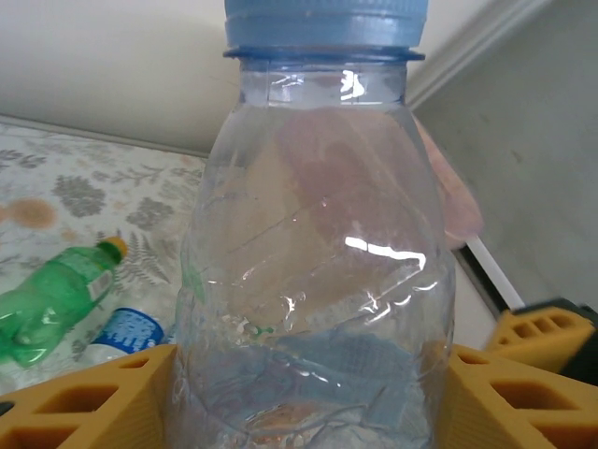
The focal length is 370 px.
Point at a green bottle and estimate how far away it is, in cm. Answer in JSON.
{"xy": [61, 292], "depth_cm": 31.2}
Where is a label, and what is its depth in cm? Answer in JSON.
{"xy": [129, 331], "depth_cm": 34.0}
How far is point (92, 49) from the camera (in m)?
0.451
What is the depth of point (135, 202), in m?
0.499
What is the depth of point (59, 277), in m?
0.321
